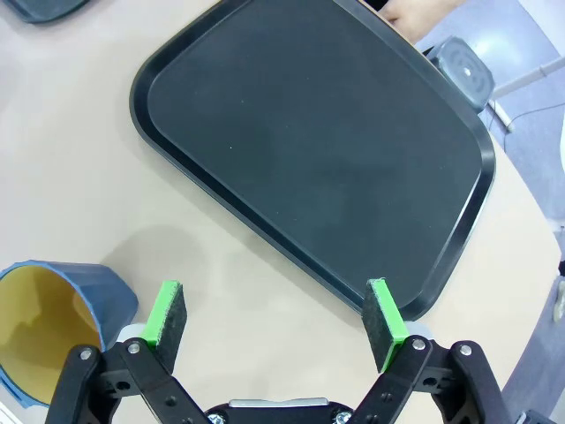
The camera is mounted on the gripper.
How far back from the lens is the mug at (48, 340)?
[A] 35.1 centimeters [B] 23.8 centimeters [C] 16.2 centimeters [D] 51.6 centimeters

C

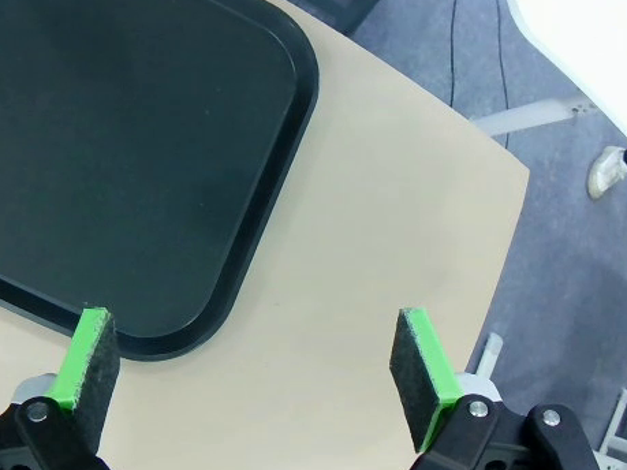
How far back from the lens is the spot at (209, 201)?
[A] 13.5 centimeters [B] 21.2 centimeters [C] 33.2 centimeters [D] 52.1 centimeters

C

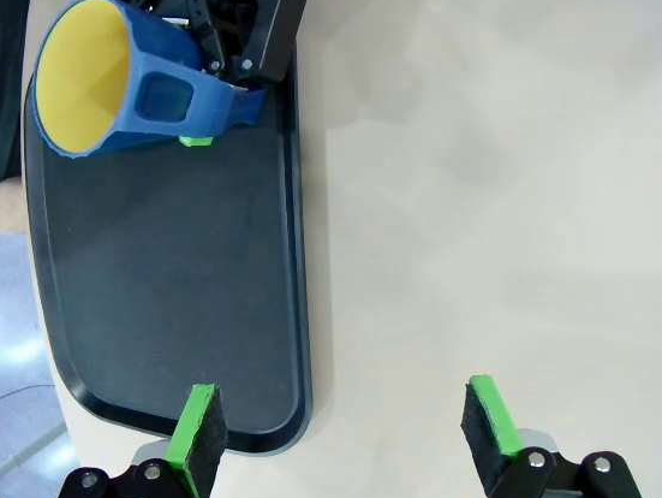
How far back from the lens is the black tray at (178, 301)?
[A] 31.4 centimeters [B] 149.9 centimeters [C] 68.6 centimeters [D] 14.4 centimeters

A

